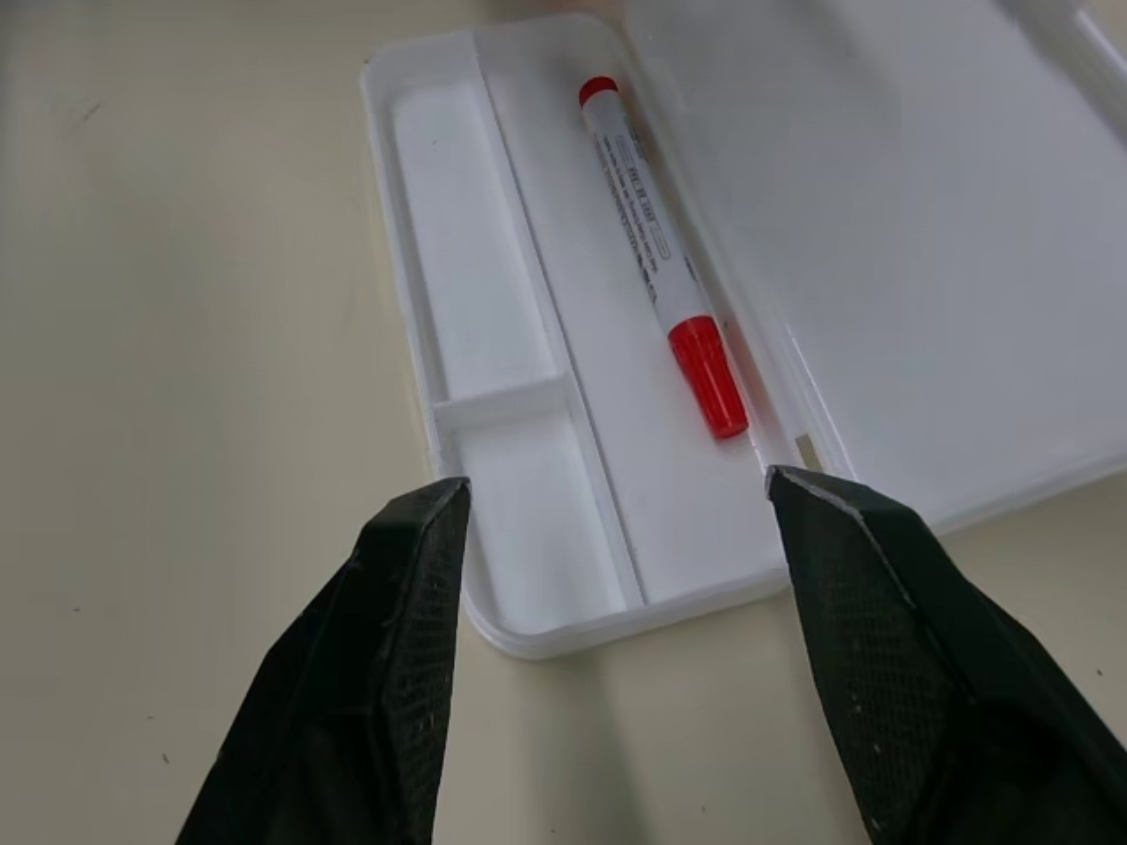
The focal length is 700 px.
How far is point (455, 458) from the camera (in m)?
0.178
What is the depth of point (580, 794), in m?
0.150
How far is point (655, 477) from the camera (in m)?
0.177
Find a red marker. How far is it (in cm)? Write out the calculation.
Position in the image: (662, 259)
Edge pixels: (639, 267), (681, 250)
Apparent size = sqrt((681 - 639)**2 + (267 - 250)**2) = 45 px
Real size ~ 1.3 cm
Depth = focal length * real size / apparent size = 700 * 1.3 / 45 = 20.2 cm
